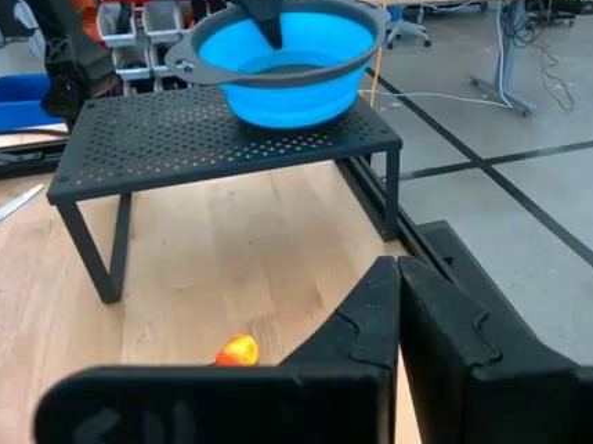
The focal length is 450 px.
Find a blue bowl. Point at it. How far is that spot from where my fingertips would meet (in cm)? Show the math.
Where the fingertips would meet: at (393, 273), depth ~ 10.9 cm
Blue bowl: at (288, 85), depth ~ 40.7 cm
Ahead = object depth - fingertip depth = 40.7 - 10.9 = 29.8 cm
Right of the fingertips ~ -6.7 cm
Down from the fingertips ~ -12.1 cm
Total distance = sqrt(ahead**2 + right**2 + down**2) = sqrt(29.8**2 + (-6.7)**2 + (-12.1)**2) = 32.9 cm
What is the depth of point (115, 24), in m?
2.12
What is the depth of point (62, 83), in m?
0.60
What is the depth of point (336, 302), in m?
0.45
